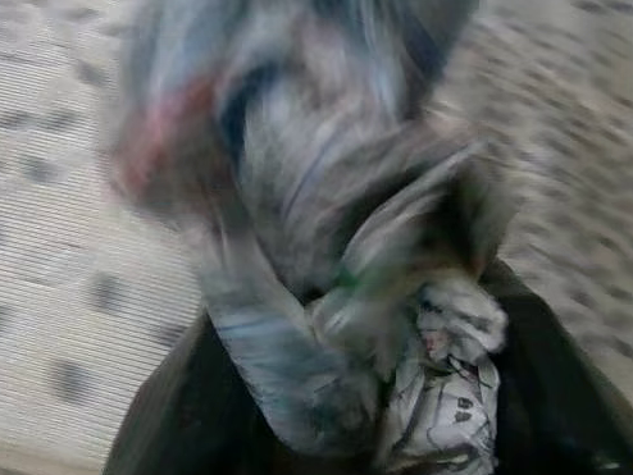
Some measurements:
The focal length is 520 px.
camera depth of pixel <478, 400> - 66 millimetres
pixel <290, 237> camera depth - 63 millimetres
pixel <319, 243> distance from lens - 62 millimetres
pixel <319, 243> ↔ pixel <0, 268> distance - 67 millimetres
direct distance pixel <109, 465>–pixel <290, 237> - 37 millimetres
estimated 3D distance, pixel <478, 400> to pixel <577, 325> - 24 millimetres
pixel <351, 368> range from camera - 61 millimetres
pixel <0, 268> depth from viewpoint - 96 millimetres
